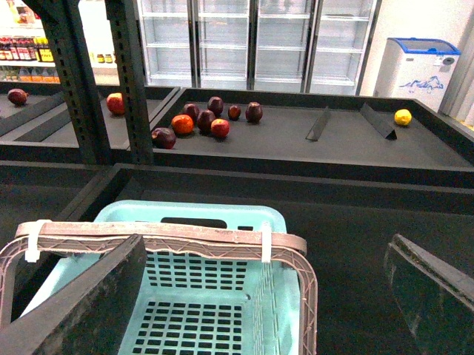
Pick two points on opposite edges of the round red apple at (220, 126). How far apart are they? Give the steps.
Actual span ~ 7.2 cm
Opposite edges: (220, 119), (220, 137)
Apparent span = 137 - 119 = 18 px
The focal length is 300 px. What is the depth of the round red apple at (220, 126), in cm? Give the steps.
Depth = focal length * actual span / apparent span = 300 * 7.2 / 18 = 120.0 cm
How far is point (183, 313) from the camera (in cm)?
50.9
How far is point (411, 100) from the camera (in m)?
1.46
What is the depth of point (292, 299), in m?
0.30
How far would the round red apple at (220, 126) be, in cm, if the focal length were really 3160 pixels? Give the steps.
Depth = focal length * actual span / apparent span = 3160 * 7.2 / 18 = 1264.0 cm
